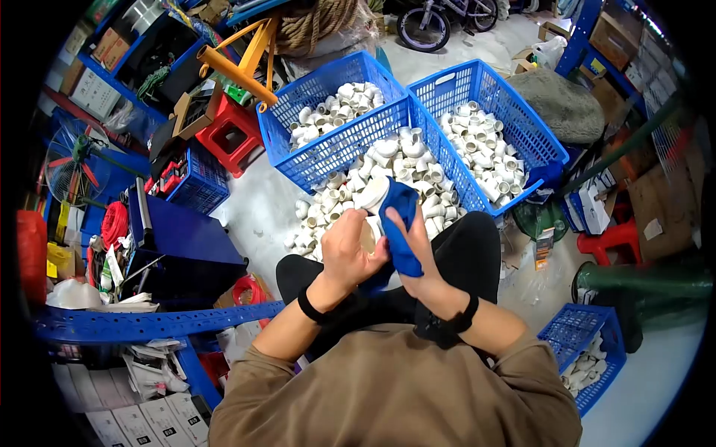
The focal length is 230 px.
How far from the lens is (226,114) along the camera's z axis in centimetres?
109.2

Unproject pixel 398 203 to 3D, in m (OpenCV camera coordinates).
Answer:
(0.040, -0.024, 0.320)

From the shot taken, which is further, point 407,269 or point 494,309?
point 494,309

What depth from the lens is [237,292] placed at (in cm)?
107.2

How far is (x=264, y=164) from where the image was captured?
4.619 ft

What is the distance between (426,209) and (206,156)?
5.018 feet

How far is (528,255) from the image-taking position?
3.546 feet

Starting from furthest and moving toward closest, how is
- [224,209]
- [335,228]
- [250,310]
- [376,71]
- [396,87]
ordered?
[224,209] > [376,71] > [396,87] > [250,310] > [335,228]

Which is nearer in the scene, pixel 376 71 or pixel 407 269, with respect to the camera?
pixel 407 269

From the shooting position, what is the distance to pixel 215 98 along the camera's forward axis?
101.6 cm

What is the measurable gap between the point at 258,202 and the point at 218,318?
93.6 cm

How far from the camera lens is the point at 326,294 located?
342 millimetres

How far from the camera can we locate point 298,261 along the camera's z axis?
2.312 feet

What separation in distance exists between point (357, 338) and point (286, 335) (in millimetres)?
140

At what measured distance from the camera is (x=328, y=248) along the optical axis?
32.1 cm

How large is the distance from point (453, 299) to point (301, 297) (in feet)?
0.801

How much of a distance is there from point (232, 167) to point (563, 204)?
224.8cm

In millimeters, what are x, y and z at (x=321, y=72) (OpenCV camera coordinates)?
(-279, -840, 1090)

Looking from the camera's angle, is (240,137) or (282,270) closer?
(282,270)

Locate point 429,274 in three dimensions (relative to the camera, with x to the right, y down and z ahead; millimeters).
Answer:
(80, 72, 294)

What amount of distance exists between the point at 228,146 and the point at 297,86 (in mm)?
962

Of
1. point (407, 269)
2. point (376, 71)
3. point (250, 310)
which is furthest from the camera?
point (376, 71)

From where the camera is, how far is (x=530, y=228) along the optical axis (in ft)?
3.516
